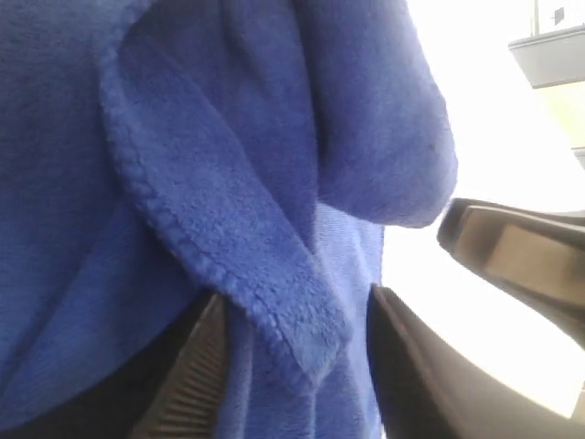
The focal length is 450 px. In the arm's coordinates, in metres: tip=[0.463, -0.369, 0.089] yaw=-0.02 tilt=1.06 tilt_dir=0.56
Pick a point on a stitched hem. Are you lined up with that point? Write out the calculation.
Stitched hem: at (273, 315)
Where the gripper would land, going straight down: (285, 318)
Error right in the image ≈ -0.005 m
Error up in the image ≈ 0.001 m
Image right, in the arm's axes = (cos(yaw), sin(yaw)) = (cos(-0.02), sin(-0.02)) = (1.000, -0.020)
Image up, in the arm's axes = (-sin(yaw), cos(yaw)) = (0.020, 1.000)
Move = error right × image right + error up × image up = -0.005 × (1.000, -0.020) + 0.001 × (0.020, 1.000) = (-0.005, 0.001) m
Goal = tip + move = (0.463, -0.369) + (-0.005, 0.001) = (0.458, -0.368) m
Length of the move = √((-0.005)² + 0.001²) = 0.005 m
Lined up (within 0.02 m)? 0.005 < 0.02, so yes
